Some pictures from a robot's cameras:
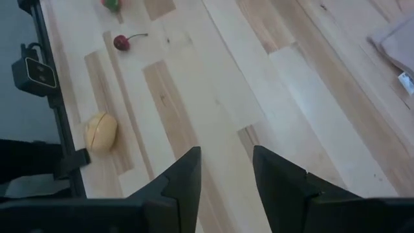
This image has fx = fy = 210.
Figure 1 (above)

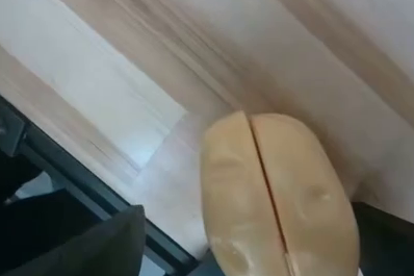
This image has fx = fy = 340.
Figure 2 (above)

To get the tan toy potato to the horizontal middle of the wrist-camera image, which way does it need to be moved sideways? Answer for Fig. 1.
right

